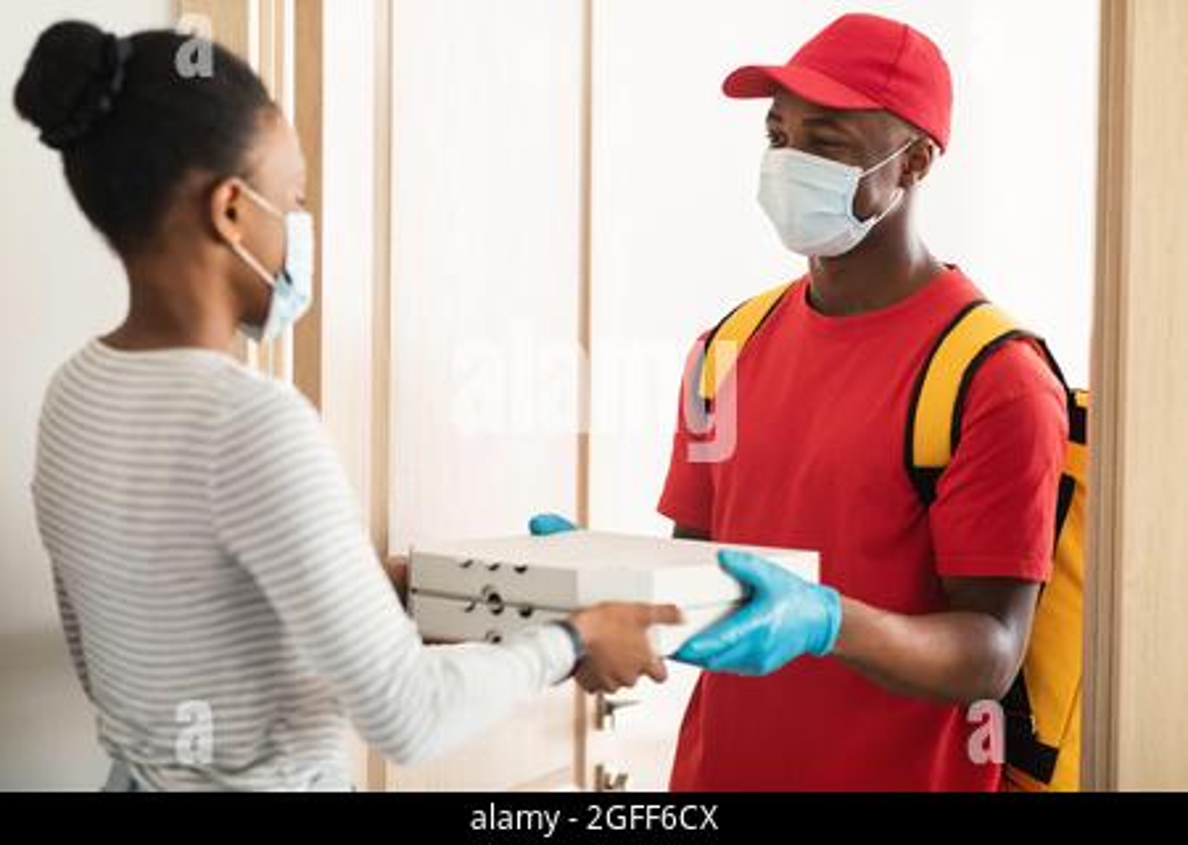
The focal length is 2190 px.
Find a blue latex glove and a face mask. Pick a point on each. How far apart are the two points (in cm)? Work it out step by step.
Blue latex glove: pixel (766, 621), depth ≈ 216.0 cm
Face mask: pixel (289, 275), depth ≈ 200.8 cm
Gap across the image ≈ 55.8 cm
Depth gap = 216.0 - 200.8 = 15.2 cm
Distance = sqrt(gap across the image^2 + depth gap^2) = sqrt(55.8^2 + 15.2^2) = 57.8 cm
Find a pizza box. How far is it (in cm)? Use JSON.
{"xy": [590, 569], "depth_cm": 212.2}
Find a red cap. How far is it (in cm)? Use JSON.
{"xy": [864, 75], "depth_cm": 263.0}
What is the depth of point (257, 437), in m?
1.83
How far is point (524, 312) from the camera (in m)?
3.00
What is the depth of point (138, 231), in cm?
192.0
